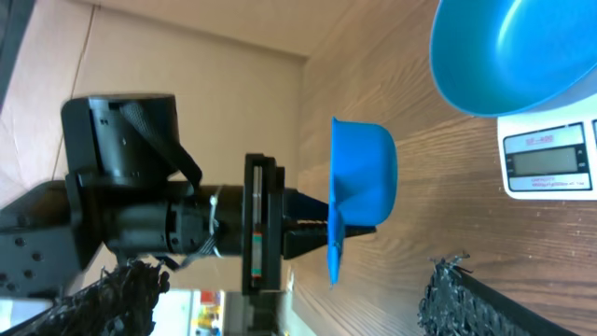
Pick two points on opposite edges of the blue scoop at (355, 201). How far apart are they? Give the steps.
True size ≈ 4.6 cm
Edges: (329, 200), (393, 203)
Apparent size = √((393 - 329)² + (203 - 200)²) = 64 px
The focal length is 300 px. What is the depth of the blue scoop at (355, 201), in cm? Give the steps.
Depth = focal length · true size / apparent size = 300 · 4.6 / 64 = 21.6 cm
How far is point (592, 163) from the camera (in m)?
0.237
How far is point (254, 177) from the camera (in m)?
0.217
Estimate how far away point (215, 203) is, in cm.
21.8
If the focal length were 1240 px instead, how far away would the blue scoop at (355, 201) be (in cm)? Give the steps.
Depth = focal length · true size / apparent size = 1240 · 4.6 / 64 = 89.1 cm
